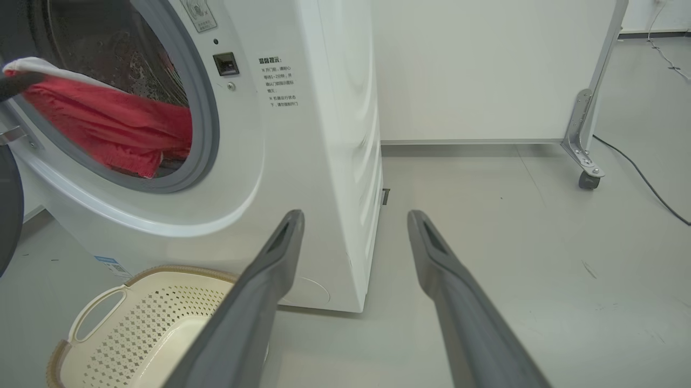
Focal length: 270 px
The cream basket @ (135, 323) is how far from pixel (553, 21)?

114.7 cm

Let me know the depth of the cream basket @ (135, 323).

48.8 cm

Which is closer to where the photo was taken from, pixel (428, 109) or pixel (136, 372)?

pixel (136, 372)

Is the distance from the camera to pixel (553, 21) greater than the distance to pixel (287, 155)? (Y/N)

Y

Say whether pixel (174, 54) is located less than 67 cm from the camera that shot this. (Y/N)

Y

Depth reading at pixel (377, 224)?

73.1 cm

Pixel (505, 251) closer than 100 cm to the lens? (Y/N)

Y

How far do you reckon pixel (136, 372) is from pixel (505, 251)?

79.3 cm

